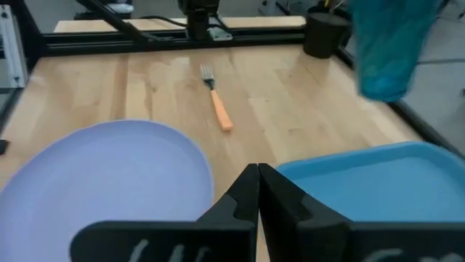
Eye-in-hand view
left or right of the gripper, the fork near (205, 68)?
Left.
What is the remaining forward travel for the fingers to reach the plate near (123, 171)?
About 0.20 metres.
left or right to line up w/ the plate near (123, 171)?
Left.
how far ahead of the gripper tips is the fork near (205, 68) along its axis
About 0.44 metres.
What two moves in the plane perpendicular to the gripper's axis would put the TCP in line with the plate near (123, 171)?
Left: 0.17 metres and down: 0.11 metres.
